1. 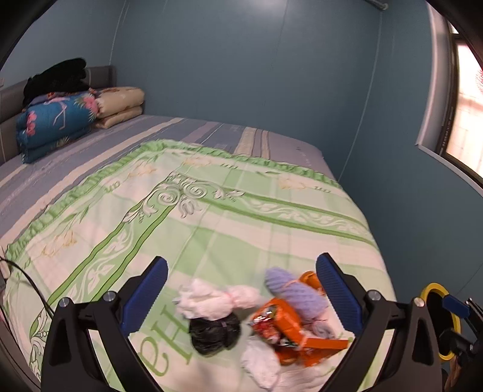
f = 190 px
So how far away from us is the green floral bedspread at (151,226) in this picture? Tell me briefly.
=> Around 15.1 inches.
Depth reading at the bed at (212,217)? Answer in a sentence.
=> The camera is 17.4 inches from the bed at (212,217).
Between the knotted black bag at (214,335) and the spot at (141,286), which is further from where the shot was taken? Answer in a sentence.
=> The knotted black bag at (214,335) is further.
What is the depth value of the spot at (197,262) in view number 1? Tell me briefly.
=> Estimated at 13.2 inches.
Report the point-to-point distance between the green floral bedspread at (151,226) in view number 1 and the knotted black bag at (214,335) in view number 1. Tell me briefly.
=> About 11.2 inches, straight-line.
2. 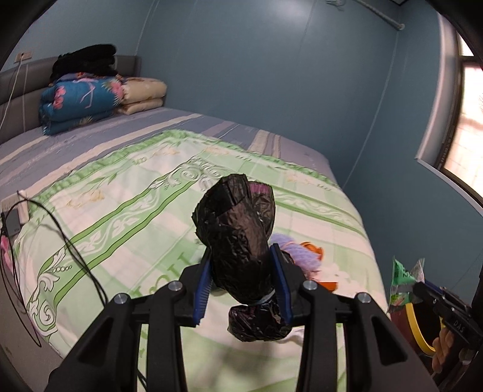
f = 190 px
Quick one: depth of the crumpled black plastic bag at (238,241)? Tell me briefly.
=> Approximately 3.7 inches.
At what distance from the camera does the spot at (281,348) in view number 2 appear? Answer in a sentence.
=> It's about 8.1 inches away.
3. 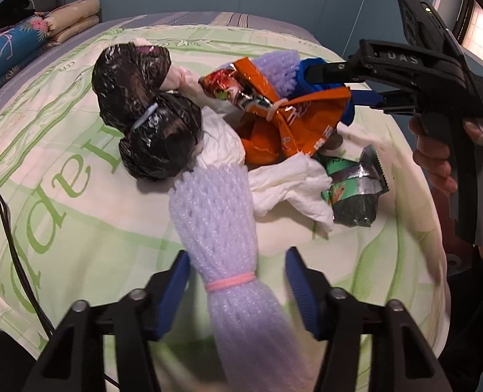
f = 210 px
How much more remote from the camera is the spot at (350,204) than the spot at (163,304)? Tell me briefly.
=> Approximately 3.4 inches.
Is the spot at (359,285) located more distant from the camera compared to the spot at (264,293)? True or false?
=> True
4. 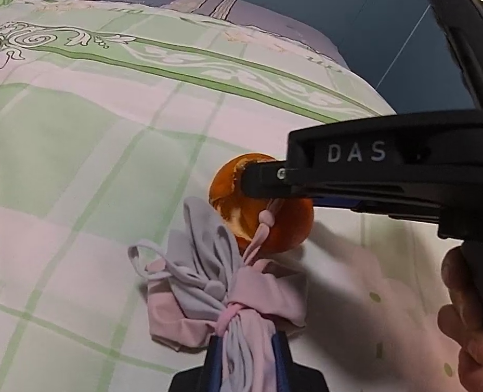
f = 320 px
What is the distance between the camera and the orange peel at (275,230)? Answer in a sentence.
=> The orange peel at (275,230) sits about 6.5 inches away.
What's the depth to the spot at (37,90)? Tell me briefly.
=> 9.2 inches, roughly.
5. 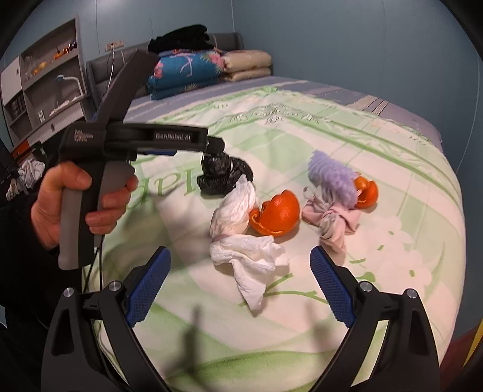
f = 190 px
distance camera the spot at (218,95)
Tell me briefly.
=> About 40.5 inches from the camera.
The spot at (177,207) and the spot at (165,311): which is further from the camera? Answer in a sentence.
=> The spot at (177,207), it's more distant.
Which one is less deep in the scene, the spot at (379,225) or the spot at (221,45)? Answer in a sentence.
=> It's the spot at (379,225).
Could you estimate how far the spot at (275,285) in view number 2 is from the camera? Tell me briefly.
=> Estimated at 3.7 inches.
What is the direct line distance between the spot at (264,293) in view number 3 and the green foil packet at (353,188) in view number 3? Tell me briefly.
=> Roughly 4.4 inches in a straight line.
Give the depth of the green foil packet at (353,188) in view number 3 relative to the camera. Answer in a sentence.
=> The camera is 6.0 inches from the green foil packet at (353,188) in view number 3.
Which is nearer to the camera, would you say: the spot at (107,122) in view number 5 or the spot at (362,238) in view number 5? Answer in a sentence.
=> The spot at (107,122) in view number 5 is closer.
